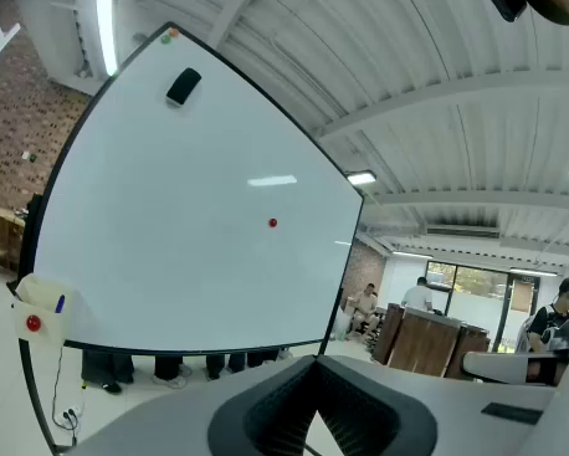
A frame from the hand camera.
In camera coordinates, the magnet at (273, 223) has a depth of 0.7 meters.
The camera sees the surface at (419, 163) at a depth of 2.1 meters.
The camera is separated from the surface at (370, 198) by 3.3 meters.
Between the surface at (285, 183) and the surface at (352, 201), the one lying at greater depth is the surface at (352, 201).
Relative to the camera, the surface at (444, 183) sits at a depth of 2.2 meters.
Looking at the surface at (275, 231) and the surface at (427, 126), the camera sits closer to the surface at (275, 231).
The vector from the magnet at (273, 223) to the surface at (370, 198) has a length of 3.1 meters.
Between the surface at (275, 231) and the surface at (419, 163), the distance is 2.4 meters.
